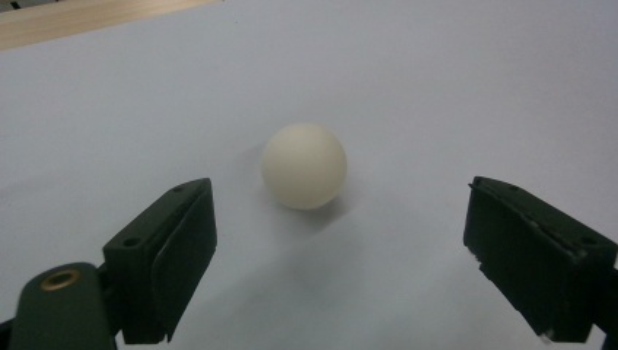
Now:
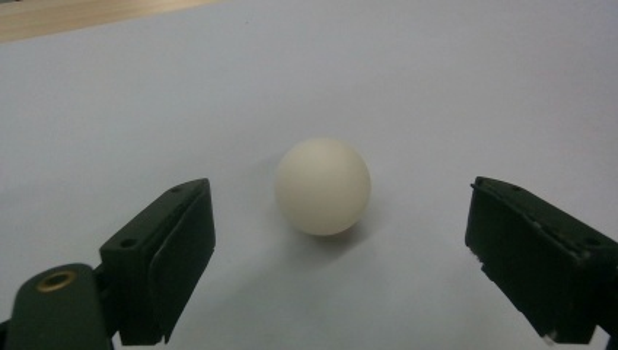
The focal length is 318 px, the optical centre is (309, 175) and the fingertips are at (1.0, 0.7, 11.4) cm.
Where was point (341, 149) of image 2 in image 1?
[320, 131]
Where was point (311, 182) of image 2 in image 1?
[292, 161]
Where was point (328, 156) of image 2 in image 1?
[308, 138]
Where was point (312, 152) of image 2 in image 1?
[294, 135]
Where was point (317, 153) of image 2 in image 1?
[298, 136]
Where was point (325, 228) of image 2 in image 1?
[305, 202]
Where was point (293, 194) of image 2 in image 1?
[277, 173]
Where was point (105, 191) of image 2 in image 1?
[110, 180]
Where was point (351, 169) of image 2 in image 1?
[328, 149]
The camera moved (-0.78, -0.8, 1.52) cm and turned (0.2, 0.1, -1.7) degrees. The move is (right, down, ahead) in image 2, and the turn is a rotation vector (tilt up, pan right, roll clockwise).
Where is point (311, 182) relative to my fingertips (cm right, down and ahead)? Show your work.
Same point in image 1: (292, 161)
Lens distortion: small
Without the rotation = (292, 161) rotated by (-0.2, -0.1, 1.7) degrees = (292, 162)
Disparity in y = 162 - 182 = -20 px
Pixels from centre = 162 - 175 = -13 px
Depth = (focal length × move down - pixels from centre × move ahead) / disparity = (318 × (-0.8) - (-13) × 1.52) / (-20) = (-254.4 - (-19.76)) / (-20) = -234.64 / (-20) = 11.7 cm
Right of the camera = (x - centre x) × depth / focal length = (311 - 309) × 11.7 / 318 = 0.1 cm
Down from the camera = (y - centre y) × depth / focal length = (182 - 175) × 11.7 / 318 = 0.3 cm
From the fingertips = (right, down, depth) - fingertips = (0.1, 0.3, 11.7) - (1.0, 0.7, 11.4) = (-0.9, -0.4, 0.3) cm
Would closing now pinch that exact spot? yes
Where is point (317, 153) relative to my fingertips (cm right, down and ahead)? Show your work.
Same point in image 1: (298, 136)
Lens distortion: small
Without the rotation = (298, 136) rotated by (-0.2, -0.1, 1.7) degrees = (299, 137)
Disparity in x = 299 - 317 = -18 px
Pixels from centre = 299 - 309 = -10 px
Depth = (focal length × move right - pixels from centre × move ahead) / disparity = (318 × (-0.78) - (-10) × 1.52) / (-18) = (-248.04 - (-15.2)) / (-18) = -232.84 / (-18) = 12.9 cm
Right of the camera = (x - centre x) × depth / focal length = (317 - 309) × 12.9 / 318 = 0.3 cm
Down from the camera = (y - centre y) × depth / focal length = (153 - 175) × 12.9 / 318 = -0.9 cm
From the fingertips = (right, down, depth) - fingertips = (0.3, -0.9, 12.9) - (1.0, 0.7, 11.4) = (-0.7, -1.6, 1.5) cm
Would closing now pinch that exact spot? no
